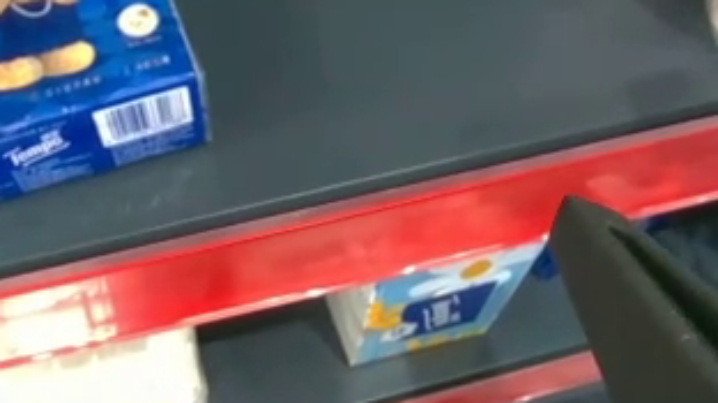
(1) Compute the norm of the vector from pixel (449, 392) to pixel (5, 323). I need it in centimeters. A rough figure will do. Format: JSON
Solution: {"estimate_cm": 51}
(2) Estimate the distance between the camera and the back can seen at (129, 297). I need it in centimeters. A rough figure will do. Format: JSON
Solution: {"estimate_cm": null}
(3) Give me the range from the camera to the small carton seen at (431, 309). I need it in centimeters. A rough figure will do. Format: JSON
Solution: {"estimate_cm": 64}
